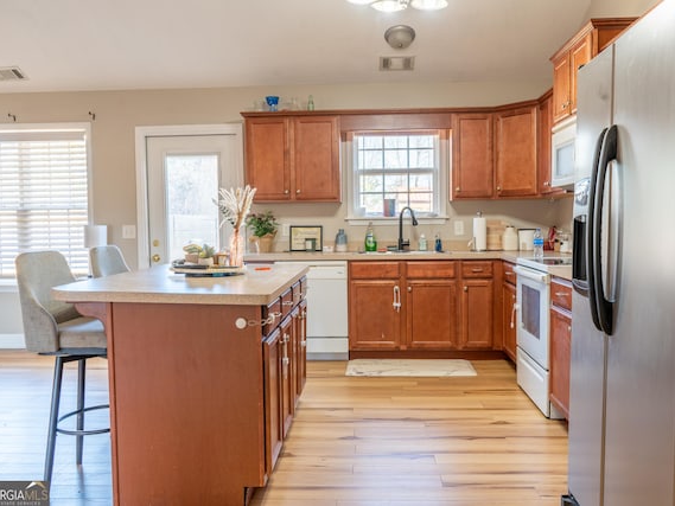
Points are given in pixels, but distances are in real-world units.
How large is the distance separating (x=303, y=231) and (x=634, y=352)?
352cm

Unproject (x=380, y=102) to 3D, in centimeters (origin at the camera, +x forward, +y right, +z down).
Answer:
(447, 39, -138)

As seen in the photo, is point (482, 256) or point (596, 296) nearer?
point (596, 296)

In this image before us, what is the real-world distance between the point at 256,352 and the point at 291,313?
658 millimetres

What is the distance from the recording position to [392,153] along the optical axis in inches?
181

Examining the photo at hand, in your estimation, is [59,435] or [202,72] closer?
[59,435]

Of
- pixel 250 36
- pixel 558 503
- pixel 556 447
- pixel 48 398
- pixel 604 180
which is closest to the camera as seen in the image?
pixel 604 180

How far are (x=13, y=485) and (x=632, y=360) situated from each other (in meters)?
2.51

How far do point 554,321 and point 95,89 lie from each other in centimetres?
440

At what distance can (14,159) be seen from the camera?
4.72 m

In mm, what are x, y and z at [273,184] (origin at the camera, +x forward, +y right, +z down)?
(4287, -559, -602)

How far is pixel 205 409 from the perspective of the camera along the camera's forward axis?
1.88 m

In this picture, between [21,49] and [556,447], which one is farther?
[21,49]

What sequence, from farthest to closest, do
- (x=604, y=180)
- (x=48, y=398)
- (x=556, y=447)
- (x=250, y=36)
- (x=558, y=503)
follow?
(x=250, y=36), (x=48, y=398), (x=556, y=447), (x=558, y=503), (x=604, y=180)

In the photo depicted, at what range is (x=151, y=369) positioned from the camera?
1.89m

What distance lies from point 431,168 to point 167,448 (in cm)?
343

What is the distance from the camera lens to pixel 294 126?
424cm

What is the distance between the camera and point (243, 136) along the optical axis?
4535 mm

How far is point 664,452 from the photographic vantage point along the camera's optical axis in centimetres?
114

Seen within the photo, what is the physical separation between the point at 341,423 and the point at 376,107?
287 centimetres

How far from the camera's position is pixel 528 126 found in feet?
13.0

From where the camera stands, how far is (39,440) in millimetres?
2658

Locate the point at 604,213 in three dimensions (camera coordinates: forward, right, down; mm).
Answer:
(1441, 804, -118)
